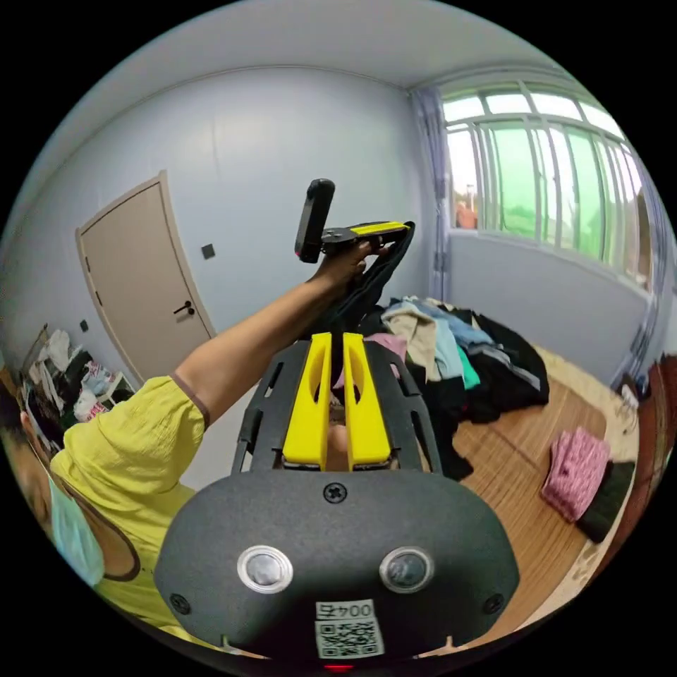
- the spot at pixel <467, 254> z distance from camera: 2.41 m
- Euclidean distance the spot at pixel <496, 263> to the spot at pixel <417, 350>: 2.33 m
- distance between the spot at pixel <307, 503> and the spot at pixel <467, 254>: 3.32 m
